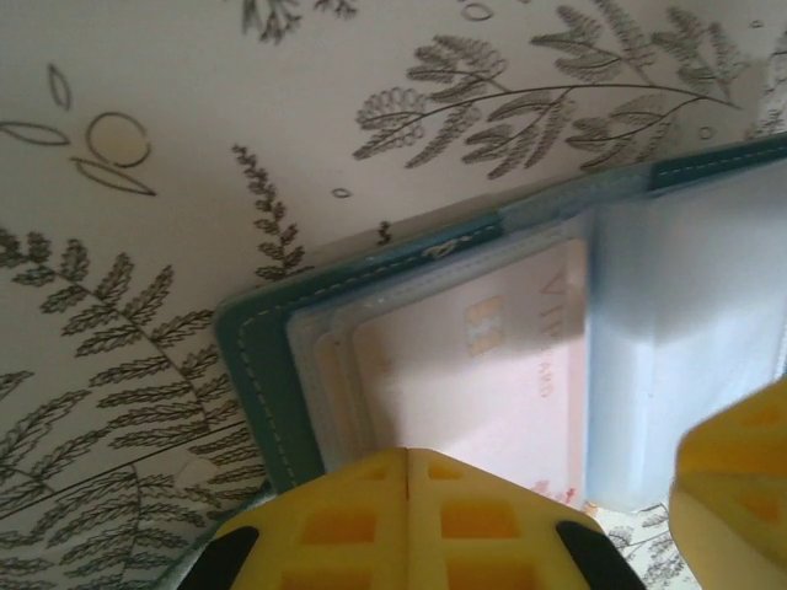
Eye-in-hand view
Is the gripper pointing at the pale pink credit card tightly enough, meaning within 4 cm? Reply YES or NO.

YES.

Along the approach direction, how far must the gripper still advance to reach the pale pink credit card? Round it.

Approx. 1 cm.

